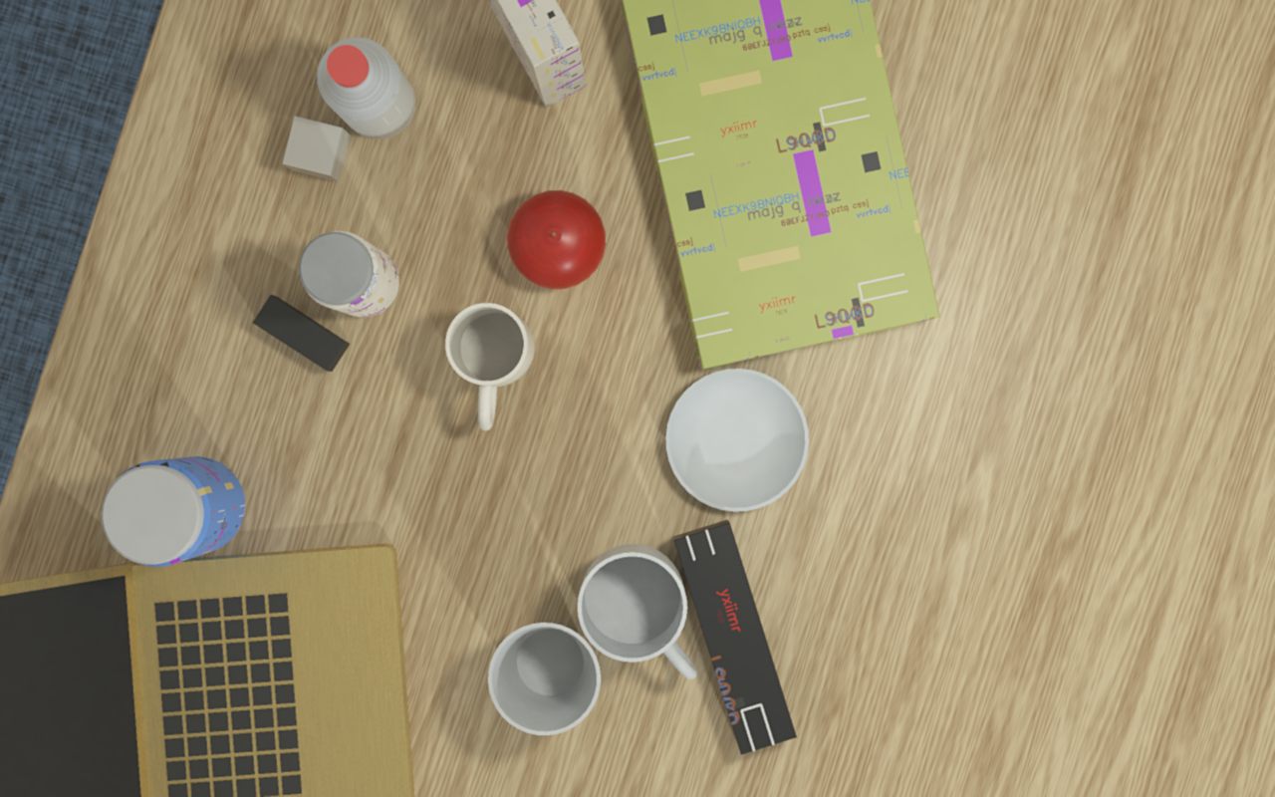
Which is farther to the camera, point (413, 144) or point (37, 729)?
point (413, 144)

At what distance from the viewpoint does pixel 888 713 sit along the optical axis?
1.48 meters

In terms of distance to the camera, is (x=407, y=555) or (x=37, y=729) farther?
(x=407, y=555)

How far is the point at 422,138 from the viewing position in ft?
4.85

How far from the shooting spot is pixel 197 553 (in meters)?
1.38

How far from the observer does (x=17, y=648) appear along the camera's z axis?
1349 millimetres

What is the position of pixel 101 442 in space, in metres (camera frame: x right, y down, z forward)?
(-0.452, 0.037, 1.478)

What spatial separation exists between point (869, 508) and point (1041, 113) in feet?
1.19

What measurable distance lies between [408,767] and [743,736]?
0.28 meters

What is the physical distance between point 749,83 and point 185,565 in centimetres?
61.4

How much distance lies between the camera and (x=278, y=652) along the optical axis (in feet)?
4.80

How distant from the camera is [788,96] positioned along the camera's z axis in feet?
4.67

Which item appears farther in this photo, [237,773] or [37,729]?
[237,773]

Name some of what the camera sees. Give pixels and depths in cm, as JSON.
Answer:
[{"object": "block", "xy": [301, 333], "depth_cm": 145.3}, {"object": "cup", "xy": [544, 678], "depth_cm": 147.3}]

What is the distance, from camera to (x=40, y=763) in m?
1.36

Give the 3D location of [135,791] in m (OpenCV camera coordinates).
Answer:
(-0.415, 0.325, 1.450)

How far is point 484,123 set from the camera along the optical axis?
4.854ft

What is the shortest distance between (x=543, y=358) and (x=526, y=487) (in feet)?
0.36
